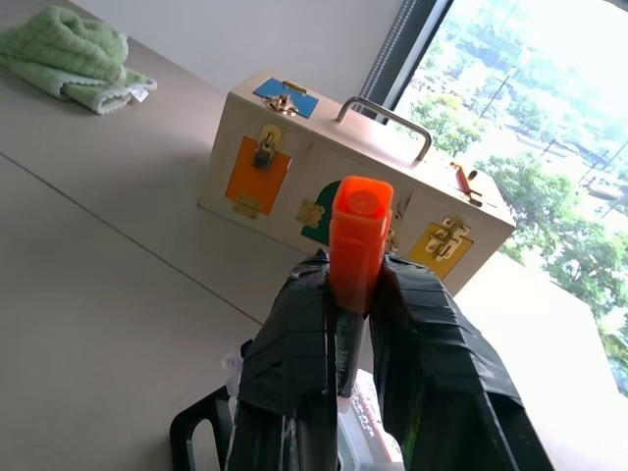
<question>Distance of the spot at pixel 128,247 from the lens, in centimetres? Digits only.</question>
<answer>32</answer>
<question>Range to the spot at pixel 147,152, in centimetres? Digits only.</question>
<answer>43</answer>
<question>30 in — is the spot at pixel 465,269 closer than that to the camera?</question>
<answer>Yes.</answer>
